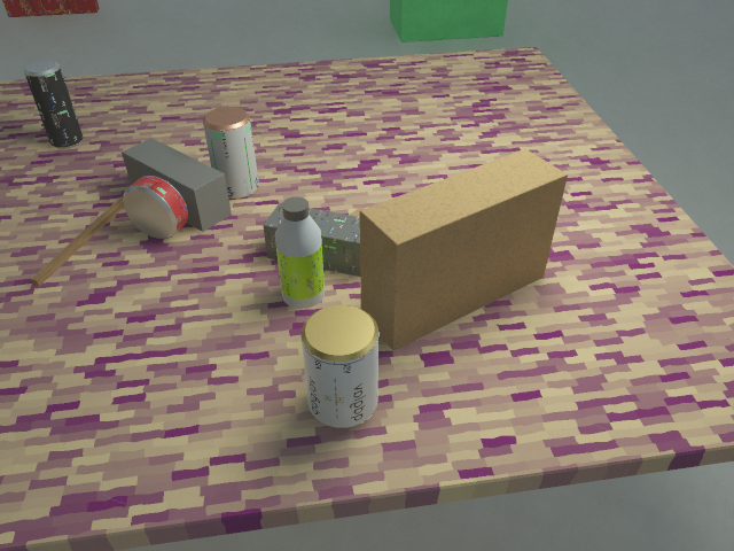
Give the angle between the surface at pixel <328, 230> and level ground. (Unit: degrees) 1
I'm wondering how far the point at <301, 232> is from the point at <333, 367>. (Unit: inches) 7.6
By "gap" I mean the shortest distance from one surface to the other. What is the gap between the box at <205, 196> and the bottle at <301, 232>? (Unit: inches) 6.7
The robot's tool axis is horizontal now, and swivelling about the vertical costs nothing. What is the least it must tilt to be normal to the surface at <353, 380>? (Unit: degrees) 0
